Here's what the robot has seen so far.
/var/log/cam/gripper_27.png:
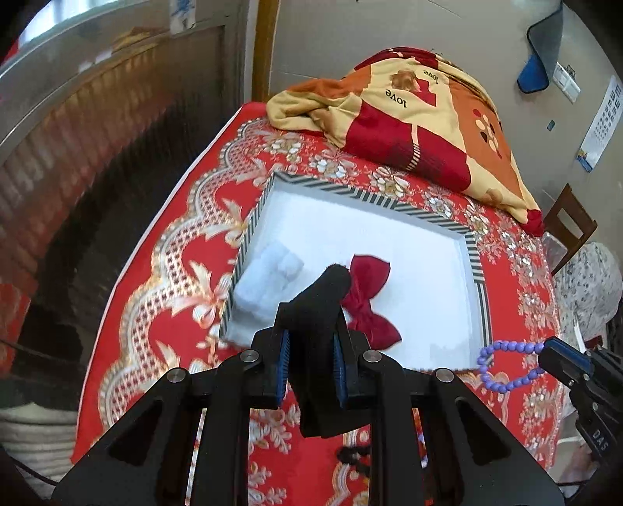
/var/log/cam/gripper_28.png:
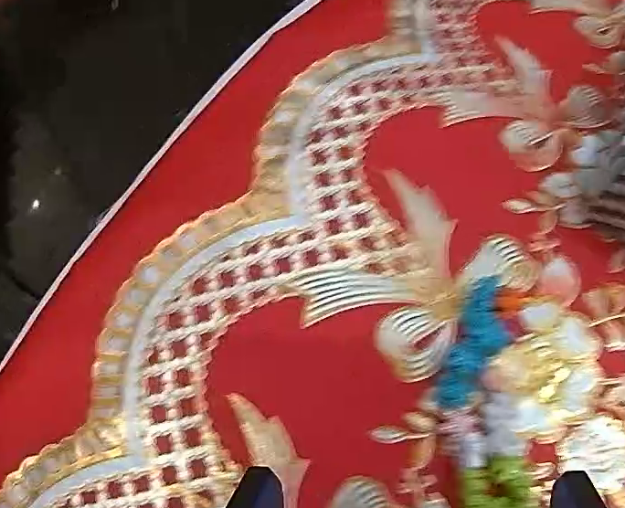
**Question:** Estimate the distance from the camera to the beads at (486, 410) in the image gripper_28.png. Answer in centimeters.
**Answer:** about 17.6 cm

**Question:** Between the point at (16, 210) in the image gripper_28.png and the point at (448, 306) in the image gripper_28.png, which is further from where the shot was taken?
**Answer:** the point at (16, 210) in the image gripper_28.png

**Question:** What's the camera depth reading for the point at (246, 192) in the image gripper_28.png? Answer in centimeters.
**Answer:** about 22.0 cm

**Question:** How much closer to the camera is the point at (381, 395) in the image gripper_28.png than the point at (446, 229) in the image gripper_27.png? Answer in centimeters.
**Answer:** 16.3 cm

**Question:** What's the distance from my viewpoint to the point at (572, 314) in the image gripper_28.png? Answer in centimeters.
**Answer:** about 19.5 cm

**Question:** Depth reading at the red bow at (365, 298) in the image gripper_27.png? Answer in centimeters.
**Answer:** about 25.3 cm

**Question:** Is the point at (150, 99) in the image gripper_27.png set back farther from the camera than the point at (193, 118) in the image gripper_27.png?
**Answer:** no

